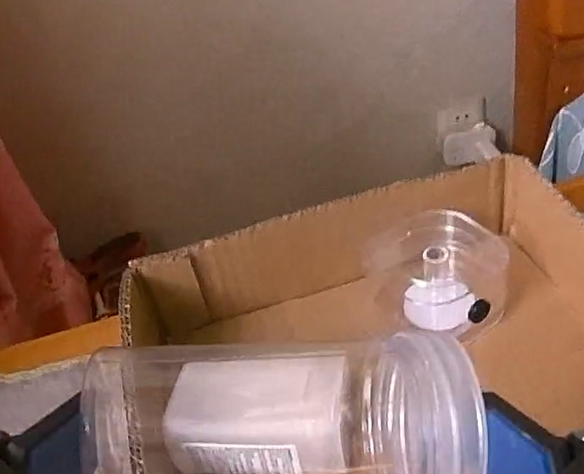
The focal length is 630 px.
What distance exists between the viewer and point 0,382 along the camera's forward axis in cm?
38.9

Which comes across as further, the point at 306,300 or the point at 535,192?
the point at 306,300

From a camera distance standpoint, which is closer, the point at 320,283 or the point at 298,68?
the point at 320,283

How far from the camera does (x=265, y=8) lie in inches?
32.28

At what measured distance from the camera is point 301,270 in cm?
39.0

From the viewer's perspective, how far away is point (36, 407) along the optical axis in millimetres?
369

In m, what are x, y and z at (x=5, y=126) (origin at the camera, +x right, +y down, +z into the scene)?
(-0.403, -0.157, 0.822)

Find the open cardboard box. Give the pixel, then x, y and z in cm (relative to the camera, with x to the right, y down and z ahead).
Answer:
[543, 349], at (14.3, 6.4, 33.7)

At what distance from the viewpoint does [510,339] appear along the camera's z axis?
34.8 cm

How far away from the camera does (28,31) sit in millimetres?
754

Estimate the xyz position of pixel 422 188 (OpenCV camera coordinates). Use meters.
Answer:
(0.079, -0.030, 0.381)

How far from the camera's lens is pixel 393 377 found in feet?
0.43

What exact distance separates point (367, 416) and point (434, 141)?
0.94m

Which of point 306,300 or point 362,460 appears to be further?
point 306,300

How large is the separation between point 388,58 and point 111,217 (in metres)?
0.48

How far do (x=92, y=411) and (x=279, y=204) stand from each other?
90.0 centimetres

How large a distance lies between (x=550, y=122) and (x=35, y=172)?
737mm

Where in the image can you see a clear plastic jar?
(282, 443)

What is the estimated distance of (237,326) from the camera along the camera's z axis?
39.2 centimetres
